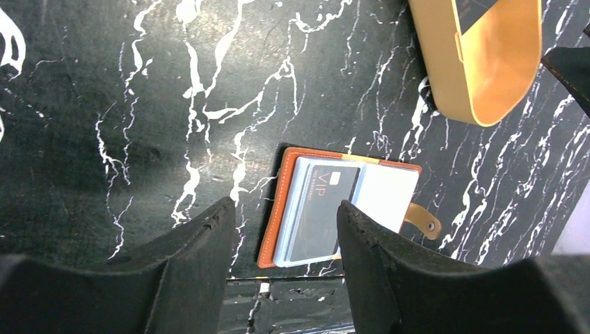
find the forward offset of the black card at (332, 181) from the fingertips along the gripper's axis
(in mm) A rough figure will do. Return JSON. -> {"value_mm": 68}
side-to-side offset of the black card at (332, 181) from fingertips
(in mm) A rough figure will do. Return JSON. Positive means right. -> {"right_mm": 38}
